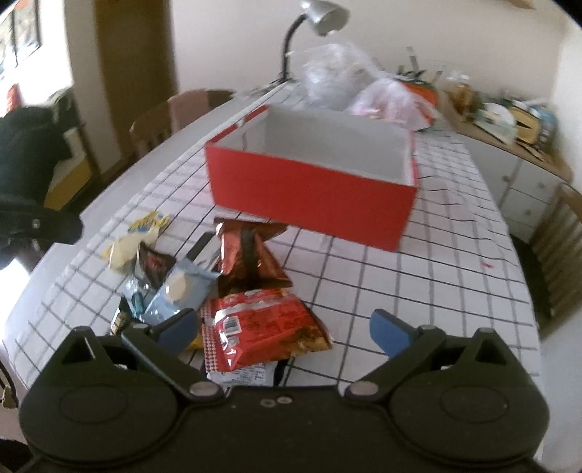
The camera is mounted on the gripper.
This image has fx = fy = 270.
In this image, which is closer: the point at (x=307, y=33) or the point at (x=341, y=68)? The point at (x=341, y=68) is in front.
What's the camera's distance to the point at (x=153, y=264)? 28.2 cm.
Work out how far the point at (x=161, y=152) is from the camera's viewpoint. It's 56.6 cm away.
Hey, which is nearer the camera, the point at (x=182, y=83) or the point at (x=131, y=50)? Pretty sure it's the point at (x=182, y=83).
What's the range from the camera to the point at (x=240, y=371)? 22.2 cm, roughly.
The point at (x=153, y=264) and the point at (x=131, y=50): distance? Roughly 252.8 cm.
